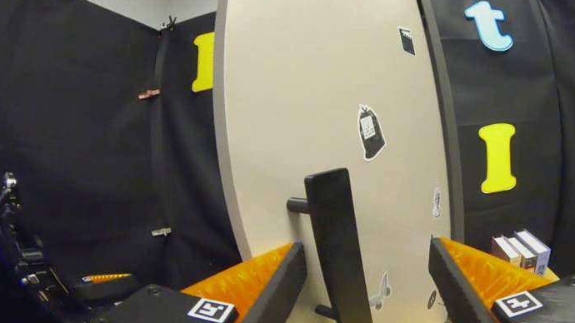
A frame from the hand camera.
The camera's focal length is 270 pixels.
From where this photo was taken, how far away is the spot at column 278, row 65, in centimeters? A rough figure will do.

16 centimeters.

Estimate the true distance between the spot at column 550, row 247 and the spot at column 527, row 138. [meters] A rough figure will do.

0.63 meters.

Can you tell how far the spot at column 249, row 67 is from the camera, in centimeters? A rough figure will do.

14 centimeters.

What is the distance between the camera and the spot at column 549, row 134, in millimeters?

683 millimeters.

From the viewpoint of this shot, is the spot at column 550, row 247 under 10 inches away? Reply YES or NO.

NO.

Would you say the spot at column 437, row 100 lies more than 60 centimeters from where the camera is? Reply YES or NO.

NO.

